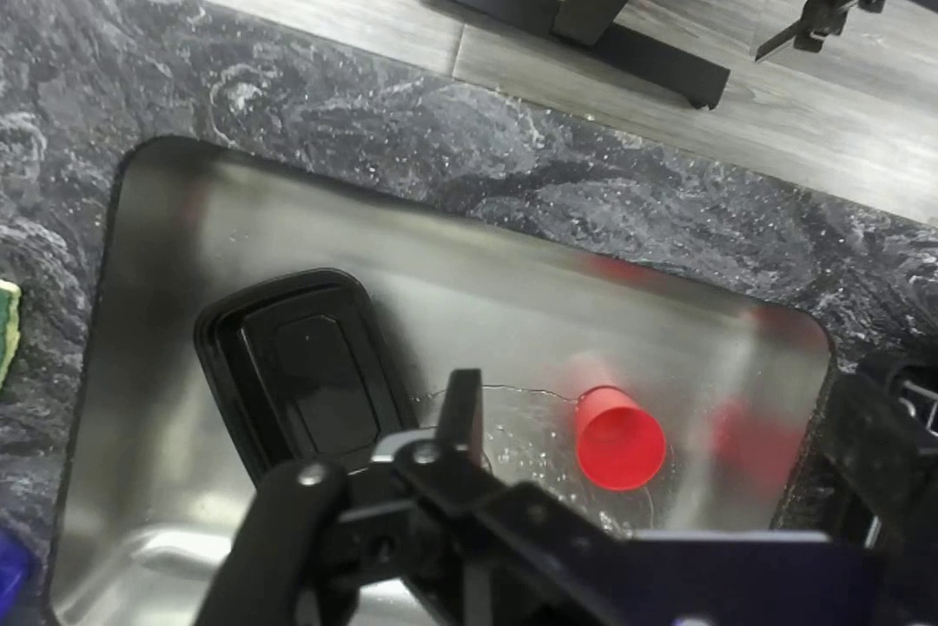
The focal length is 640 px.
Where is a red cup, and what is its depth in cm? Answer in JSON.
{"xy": [619, 439], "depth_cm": 54.8}
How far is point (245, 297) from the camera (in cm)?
52.5
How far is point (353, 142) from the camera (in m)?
0.414
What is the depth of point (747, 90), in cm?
127.7
